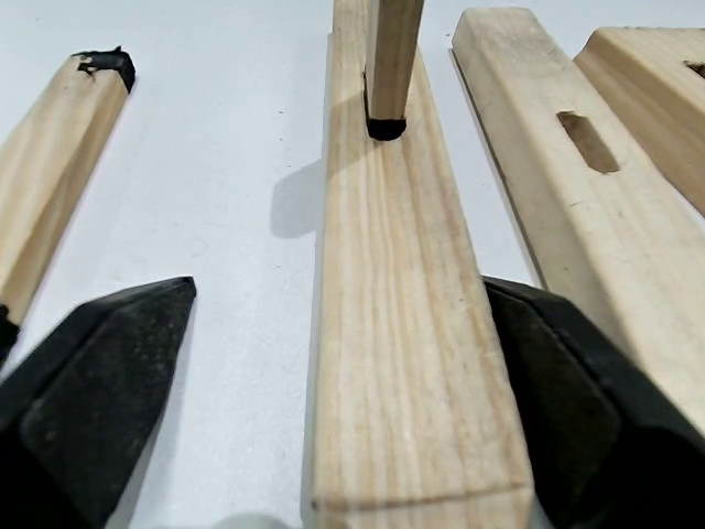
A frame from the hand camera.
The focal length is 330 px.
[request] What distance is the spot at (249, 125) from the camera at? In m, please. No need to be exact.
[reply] I'd say 0.14 metres.
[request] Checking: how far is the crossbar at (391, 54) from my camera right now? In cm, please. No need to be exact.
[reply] 9 centimetres or so.
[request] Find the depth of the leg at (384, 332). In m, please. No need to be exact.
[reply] About 0.07 metres.
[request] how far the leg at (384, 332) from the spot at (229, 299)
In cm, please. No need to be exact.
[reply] About 5 centimetres, straight-line.
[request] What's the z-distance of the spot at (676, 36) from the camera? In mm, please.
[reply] Around 151 millimetres.
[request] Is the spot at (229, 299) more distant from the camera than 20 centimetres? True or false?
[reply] false
